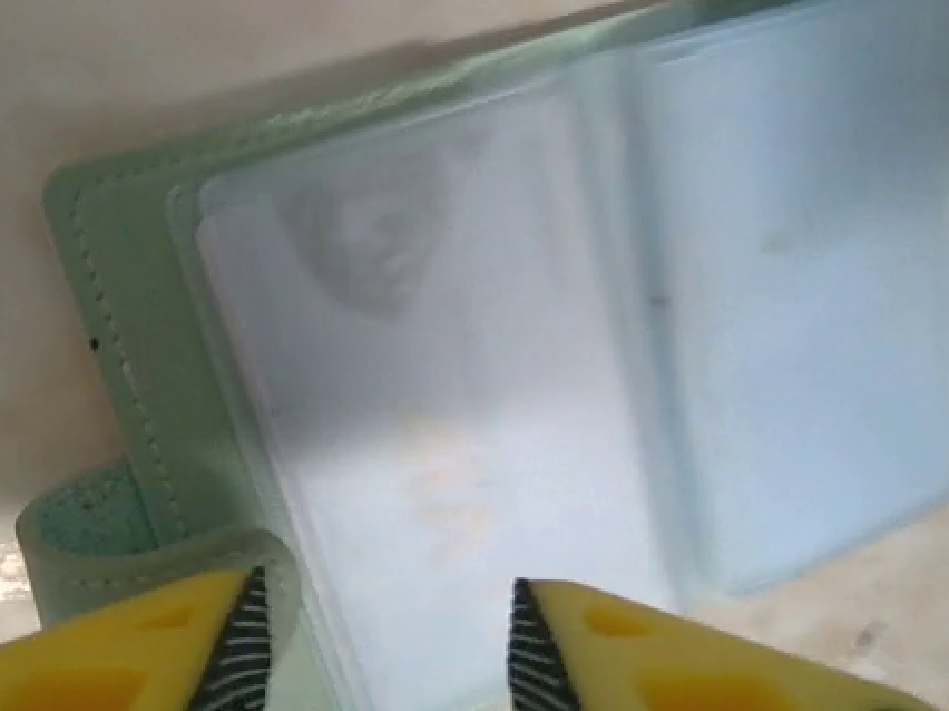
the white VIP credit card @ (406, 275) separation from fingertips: 4.8 centimeters
